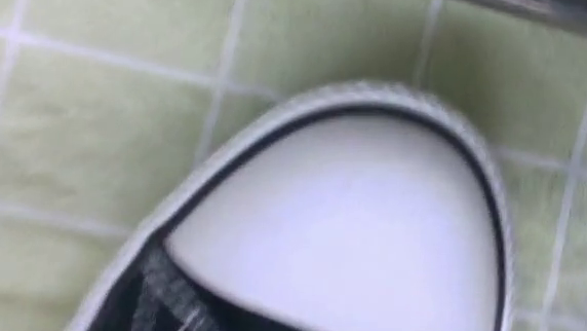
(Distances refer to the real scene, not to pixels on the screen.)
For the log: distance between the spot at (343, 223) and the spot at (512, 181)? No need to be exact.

80 millimetres

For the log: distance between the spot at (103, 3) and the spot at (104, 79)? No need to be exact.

19 millimetres

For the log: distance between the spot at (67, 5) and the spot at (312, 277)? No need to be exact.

100 millimetres

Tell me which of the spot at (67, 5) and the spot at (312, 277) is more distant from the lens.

the spot at (67, 5)

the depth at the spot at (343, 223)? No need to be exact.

177 millimetres

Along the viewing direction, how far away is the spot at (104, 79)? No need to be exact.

232 millimetres

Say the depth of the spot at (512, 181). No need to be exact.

241 millimetres

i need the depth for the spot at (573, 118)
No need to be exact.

243 millimetres

